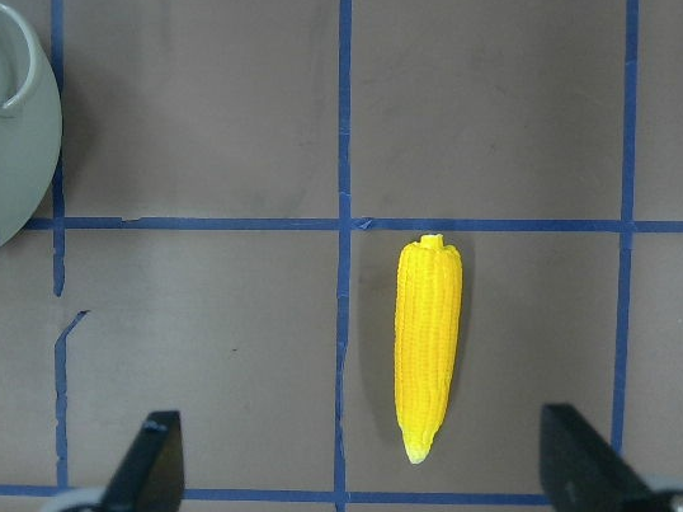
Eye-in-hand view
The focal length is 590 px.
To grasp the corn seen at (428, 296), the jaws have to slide right.
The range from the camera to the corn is 46 cm.
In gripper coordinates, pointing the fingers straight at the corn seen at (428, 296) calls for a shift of 7 cm right and 4 cm down.
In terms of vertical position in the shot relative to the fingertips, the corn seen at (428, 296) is further up.
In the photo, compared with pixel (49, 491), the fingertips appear higher.
